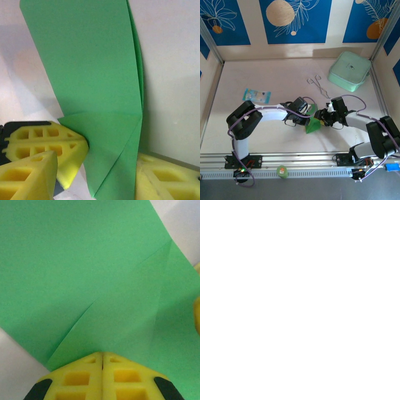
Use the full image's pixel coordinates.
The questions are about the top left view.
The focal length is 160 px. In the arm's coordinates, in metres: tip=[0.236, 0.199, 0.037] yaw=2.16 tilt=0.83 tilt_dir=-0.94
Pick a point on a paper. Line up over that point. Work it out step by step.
Paper: pixel (95, 75)
Where the gripper would land: (119, 138)
Error right in the picture ≈ -0.026 m
Error up in the picture ≈ 0.037 m
Picture right, in the arm's axes = (cos(yaw), sin(yaw)) = (cos(2.16), sin(2.16)) = (-0.556, 0.831)
Picture up, in the arm's axes = (-sin(yaw), cos(yaw)) = (-0.831, -0.556)
Move = error right × picture right + error up × picture up = -0.026 × (-0.556, 0.831) + 0.037 × (-0.831, -0.556) = (-0.016, -0.042) m
New position = tip + move = (0.236, 0.199) + (-0.016, -0.042) = (0.220, 0.157) m
Distance to move = √((-0.016)² + (-0.042)²) = 0.045 m
Lined up before moving (within 0.02 m)? 0.045 ≥ 0.02, so no
